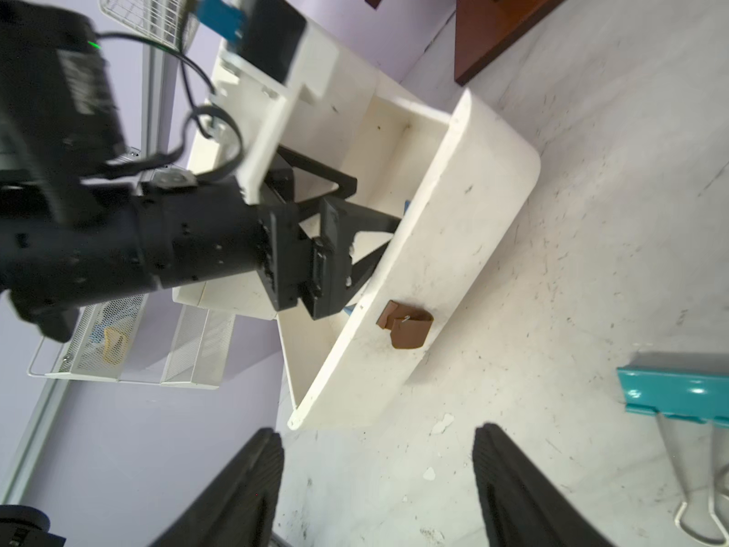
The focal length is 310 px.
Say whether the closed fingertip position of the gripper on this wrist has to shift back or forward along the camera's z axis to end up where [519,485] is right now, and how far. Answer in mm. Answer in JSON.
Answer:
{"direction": "back", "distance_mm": 28}

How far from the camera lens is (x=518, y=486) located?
0.068m

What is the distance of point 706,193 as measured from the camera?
0.595ft

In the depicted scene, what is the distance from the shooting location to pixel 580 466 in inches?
8.08

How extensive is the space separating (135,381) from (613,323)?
31.33 inches

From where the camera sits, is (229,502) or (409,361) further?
(409,361)

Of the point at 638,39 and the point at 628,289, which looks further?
the point at 638,39

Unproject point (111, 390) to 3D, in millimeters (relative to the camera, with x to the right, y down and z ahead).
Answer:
(-498, 215, 627)

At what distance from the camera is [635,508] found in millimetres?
178

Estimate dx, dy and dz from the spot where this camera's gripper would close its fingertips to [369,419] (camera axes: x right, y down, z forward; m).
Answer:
(0.001, 0.073, 0.182)

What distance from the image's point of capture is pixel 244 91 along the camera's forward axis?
6.76 inches

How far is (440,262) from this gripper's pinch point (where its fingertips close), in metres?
0.134

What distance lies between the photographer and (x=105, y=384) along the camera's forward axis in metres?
0.623

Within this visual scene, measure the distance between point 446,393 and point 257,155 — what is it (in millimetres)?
269

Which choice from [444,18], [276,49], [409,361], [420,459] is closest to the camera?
[276,49]

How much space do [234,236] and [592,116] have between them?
29.8cm

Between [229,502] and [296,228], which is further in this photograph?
[296,228]

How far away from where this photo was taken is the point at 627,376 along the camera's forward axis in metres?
0.183

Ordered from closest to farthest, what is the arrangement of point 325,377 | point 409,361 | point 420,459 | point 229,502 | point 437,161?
point 229,502
point 437,161
point 325,377
point 409,361
point 420,459

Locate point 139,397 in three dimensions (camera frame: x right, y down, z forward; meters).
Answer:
(-0.458, 0.235, 0.646)

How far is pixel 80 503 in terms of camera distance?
1.866 ft

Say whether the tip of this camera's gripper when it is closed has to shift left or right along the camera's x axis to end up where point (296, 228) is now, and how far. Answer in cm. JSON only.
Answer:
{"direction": "left", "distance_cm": 4.1}

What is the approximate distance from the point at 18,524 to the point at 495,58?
0.631m

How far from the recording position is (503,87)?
345mm

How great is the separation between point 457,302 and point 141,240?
0.202 meters

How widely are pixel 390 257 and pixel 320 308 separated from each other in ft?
0.175

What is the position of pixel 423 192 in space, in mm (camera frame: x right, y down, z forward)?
(35, -45, 182)
